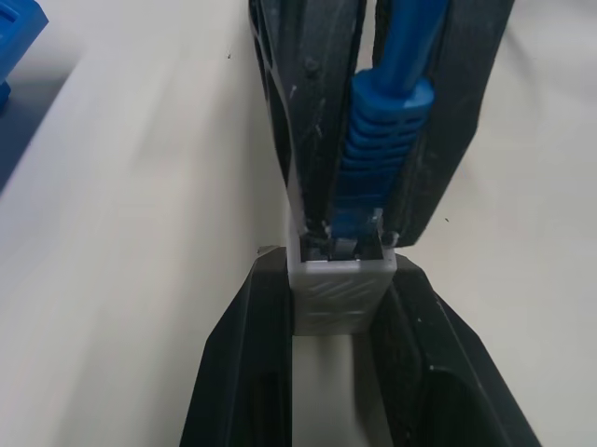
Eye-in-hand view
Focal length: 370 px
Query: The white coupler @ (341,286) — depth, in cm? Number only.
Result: 7.2
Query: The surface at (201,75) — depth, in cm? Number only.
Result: 17.7
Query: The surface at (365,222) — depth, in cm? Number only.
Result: 6.3
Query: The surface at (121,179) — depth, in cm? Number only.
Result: 13.7
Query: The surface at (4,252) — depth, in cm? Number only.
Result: 12.0
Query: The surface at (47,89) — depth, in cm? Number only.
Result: 17.0
